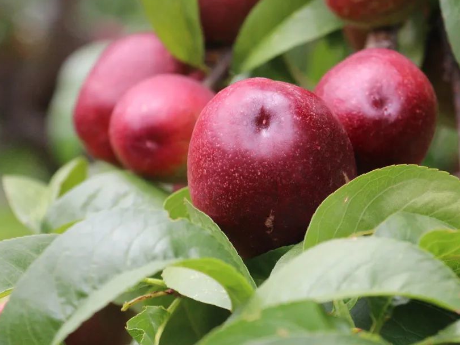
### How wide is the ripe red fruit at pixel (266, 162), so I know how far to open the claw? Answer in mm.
57

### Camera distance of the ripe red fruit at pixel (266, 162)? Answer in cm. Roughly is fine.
37

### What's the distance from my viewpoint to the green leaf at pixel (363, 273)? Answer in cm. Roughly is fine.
31

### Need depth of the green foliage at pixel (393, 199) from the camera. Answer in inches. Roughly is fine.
14

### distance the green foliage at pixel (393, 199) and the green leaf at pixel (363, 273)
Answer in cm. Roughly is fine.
6

